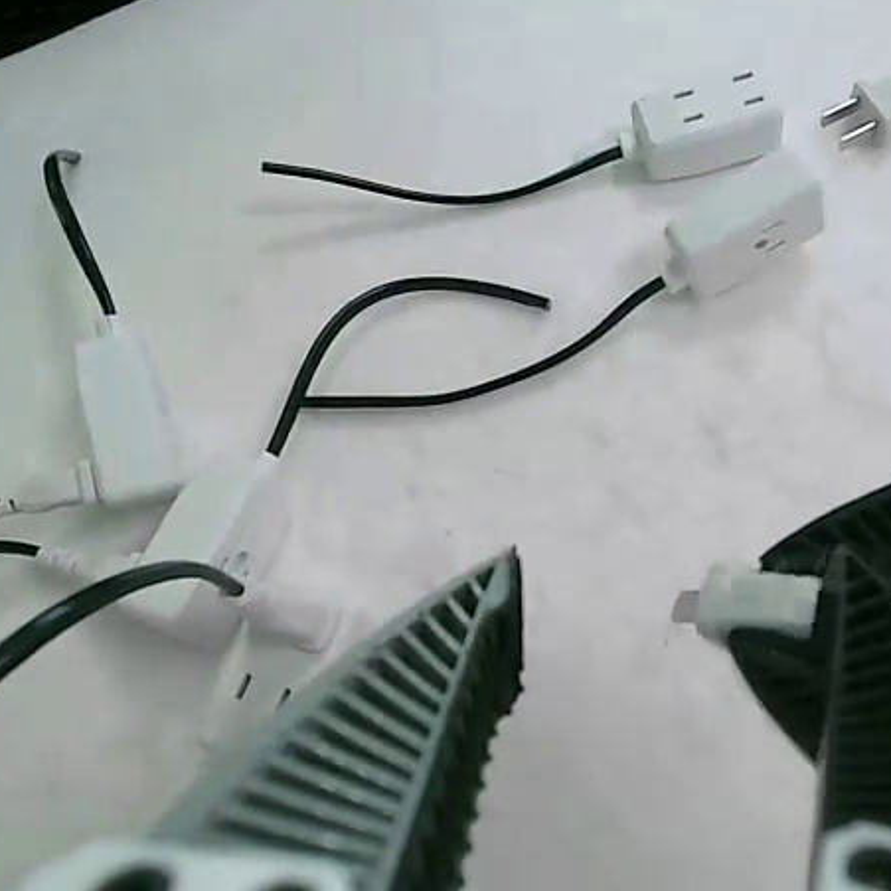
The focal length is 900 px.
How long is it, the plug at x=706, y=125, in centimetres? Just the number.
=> 5.0
